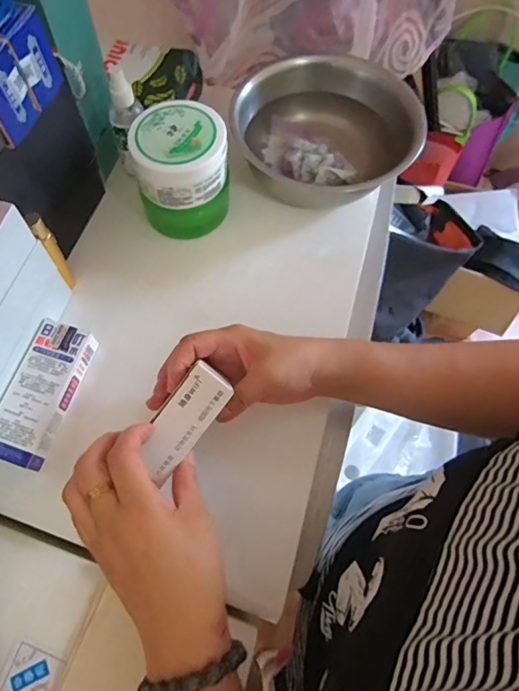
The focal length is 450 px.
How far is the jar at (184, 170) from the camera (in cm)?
48.0
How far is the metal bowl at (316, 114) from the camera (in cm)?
52.1
